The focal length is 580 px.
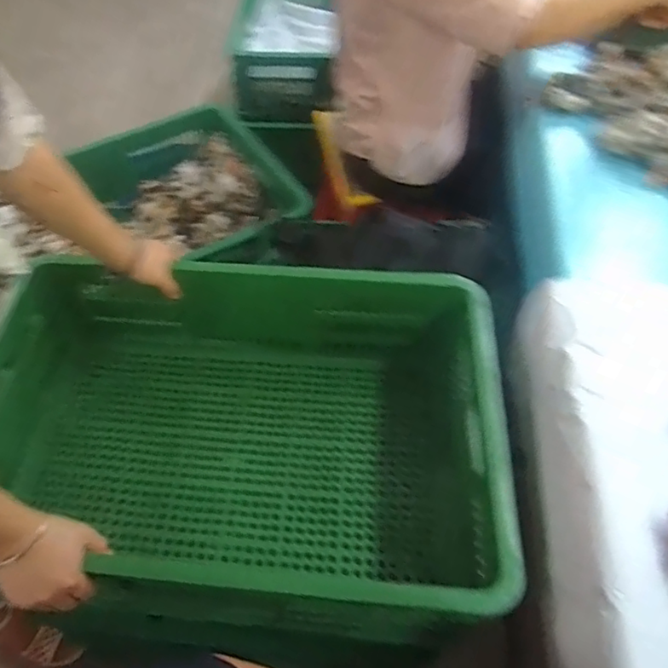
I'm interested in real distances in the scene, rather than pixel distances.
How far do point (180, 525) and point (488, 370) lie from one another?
43.4 cm

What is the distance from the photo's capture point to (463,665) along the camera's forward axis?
110.9 centimetres

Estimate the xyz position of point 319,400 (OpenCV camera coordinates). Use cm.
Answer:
(-2.6, 10.0, 86.1)

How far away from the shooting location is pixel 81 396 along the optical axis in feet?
2.74

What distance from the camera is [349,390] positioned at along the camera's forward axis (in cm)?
87.9

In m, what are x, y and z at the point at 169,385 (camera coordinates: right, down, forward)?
(-0.255, 0.080, 0.870)

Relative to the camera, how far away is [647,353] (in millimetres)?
874

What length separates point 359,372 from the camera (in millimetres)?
907

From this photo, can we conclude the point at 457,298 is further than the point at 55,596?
Yes

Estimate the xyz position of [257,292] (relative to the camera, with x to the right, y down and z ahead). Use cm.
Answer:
(-12.3, -6.4, 90.0)

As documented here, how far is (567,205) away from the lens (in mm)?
898

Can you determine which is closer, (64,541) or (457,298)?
(64,541)

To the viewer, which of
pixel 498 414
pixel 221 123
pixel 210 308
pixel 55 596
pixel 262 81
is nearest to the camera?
pixel 55 596

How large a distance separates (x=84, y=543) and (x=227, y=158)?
87.4 cm

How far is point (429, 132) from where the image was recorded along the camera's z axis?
3.784 ft

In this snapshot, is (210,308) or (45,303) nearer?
(45,303)

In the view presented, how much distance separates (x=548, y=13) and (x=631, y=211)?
12.54 inches

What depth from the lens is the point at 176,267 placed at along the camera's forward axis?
869 mm

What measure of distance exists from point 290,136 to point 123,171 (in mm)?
457

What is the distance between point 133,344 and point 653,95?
83.7 cm

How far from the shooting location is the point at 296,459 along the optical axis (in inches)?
31.49

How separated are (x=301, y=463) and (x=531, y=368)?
1.057ft

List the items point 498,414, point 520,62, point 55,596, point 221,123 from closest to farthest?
point 55,596
point 498,414
point 520,62
point 221,123
